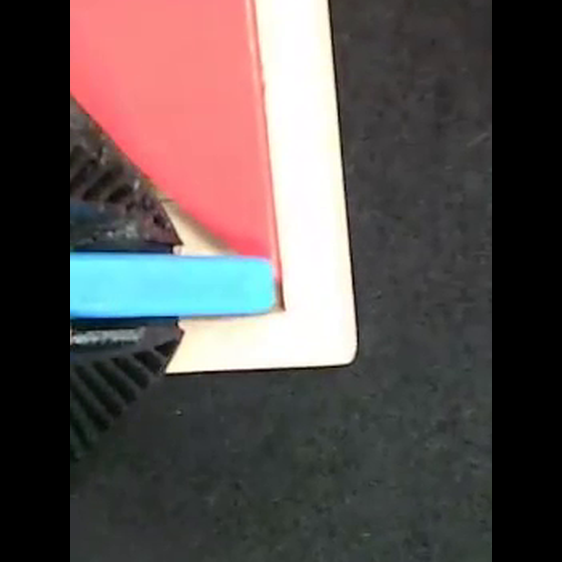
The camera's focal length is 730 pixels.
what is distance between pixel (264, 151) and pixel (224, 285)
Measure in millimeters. 24 millimeters
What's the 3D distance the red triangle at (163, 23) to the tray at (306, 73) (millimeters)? I get 26 millimeters.
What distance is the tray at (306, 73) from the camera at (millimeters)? The tray at (306, 73) sits about 125 millimeters away.
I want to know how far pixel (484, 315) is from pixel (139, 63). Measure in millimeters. Roughly 75 millimeters in a straight line.
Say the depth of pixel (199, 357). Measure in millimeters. The camera is 140 millimeters from pixel (199, 357).
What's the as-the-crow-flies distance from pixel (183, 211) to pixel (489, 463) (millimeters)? Estimated: 74 millimeters.
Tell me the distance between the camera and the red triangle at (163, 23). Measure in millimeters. Approximately 128 millimeters.
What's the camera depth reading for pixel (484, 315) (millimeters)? The depth is 131 millimeters.
